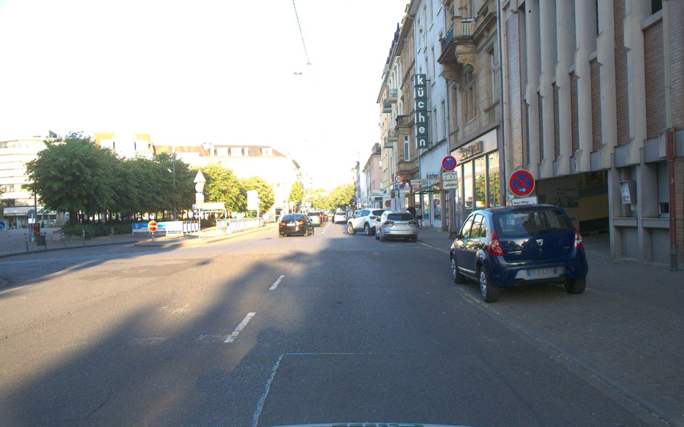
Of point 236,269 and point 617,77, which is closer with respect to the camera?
point 617,77

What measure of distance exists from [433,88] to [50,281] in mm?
27764

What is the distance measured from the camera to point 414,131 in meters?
47.7

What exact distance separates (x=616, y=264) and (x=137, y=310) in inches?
393

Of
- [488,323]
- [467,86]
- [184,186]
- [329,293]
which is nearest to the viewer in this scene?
[488,323]

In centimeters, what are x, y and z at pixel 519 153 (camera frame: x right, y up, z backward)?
(620, 193, -2068)

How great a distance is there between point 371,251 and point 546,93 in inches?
312

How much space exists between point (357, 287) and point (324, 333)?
458cm

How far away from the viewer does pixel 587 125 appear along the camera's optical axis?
15034 mm

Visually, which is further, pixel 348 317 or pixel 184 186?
pixel 184 186

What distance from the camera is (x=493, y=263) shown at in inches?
365

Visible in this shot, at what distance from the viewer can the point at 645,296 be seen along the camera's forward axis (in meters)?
8.78

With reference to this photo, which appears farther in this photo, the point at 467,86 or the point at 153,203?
the point at 153,203

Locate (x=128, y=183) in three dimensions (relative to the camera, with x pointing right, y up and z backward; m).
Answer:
(-20.58, 2.36, -54.12)

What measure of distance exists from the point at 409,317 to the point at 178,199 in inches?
2279

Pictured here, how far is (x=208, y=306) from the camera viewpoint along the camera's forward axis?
31.1 ft

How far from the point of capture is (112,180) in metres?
45.2

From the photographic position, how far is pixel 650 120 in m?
12.3

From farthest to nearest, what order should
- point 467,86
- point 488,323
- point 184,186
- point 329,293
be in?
point 184,186 → point 467,86 → point 329,293 → point 488,323

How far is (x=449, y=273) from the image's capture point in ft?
45.5

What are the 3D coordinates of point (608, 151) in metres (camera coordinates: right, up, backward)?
(6.23, 1.33, -13.75)

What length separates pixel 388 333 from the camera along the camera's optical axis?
729 centimetres

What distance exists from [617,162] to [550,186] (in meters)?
7.11
